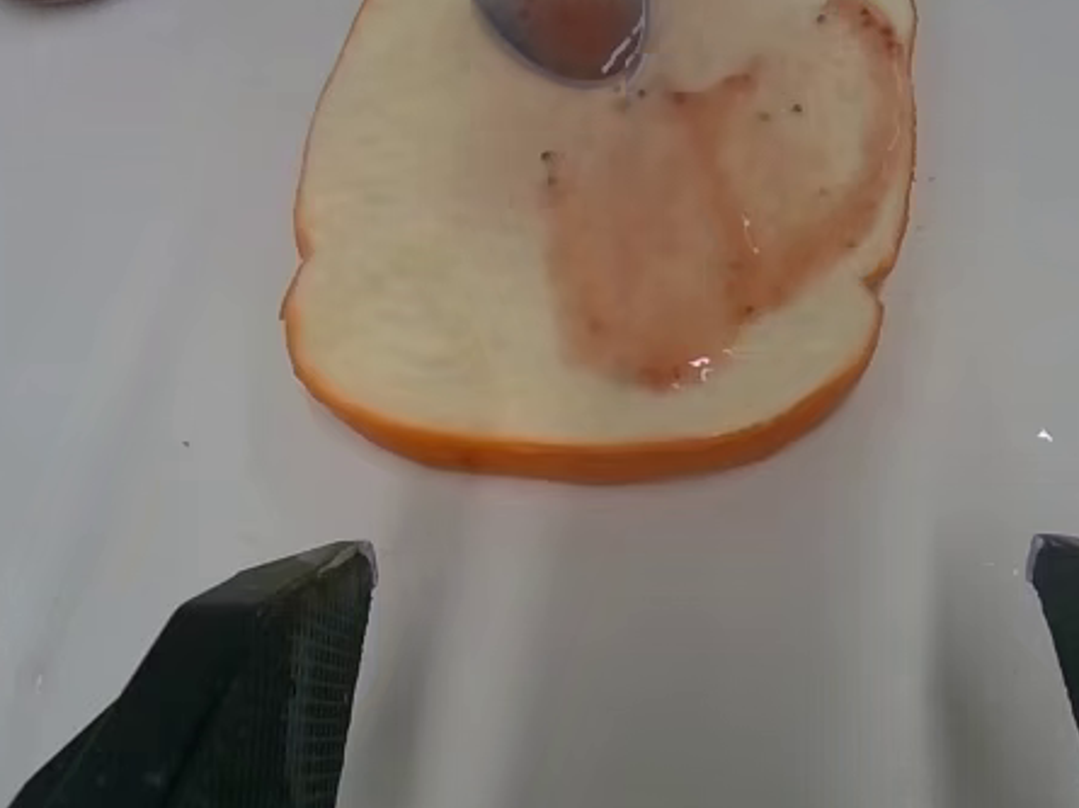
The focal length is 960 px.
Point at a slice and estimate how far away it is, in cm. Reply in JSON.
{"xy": [563, 285], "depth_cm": 15.1}
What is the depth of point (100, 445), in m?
0.167
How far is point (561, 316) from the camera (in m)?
0.149
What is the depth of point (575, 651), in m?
0.142
